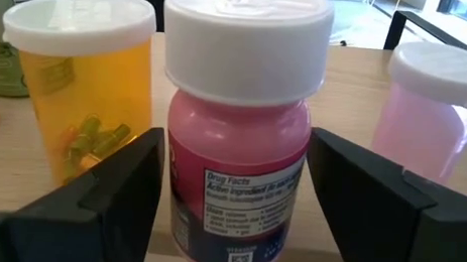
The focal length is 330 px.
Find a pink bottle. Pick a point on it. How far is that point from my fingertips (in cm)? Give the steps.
Where the fingertips would meet: at (242, 139), depth ≈ 10.9 cm
Pink bottle: at (249, 29), depth ≈ 6.1 cm
Ahead = object depth - fingertip depth = 6.1 - 10.9 = -4.8 cm
Right of the fingertips ≈ -0.3 cm
Down from the fingertips ≈ -2.9 cm
Total distance = sqrt(ahead^2 + right^2 + down^2) = sqrt((-4.8)^2 + (-0.3)^2 + (-2.9)^2) = 5.6 cm
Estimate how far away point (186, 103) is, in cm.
7.8
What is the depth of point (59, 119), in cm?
10.1
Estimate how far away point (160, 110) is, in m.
0.178
